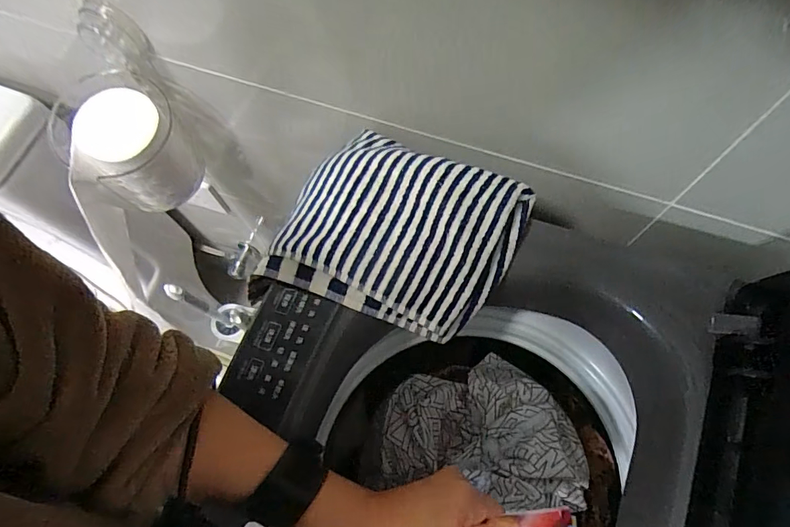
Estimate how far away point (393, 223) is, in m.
0.37
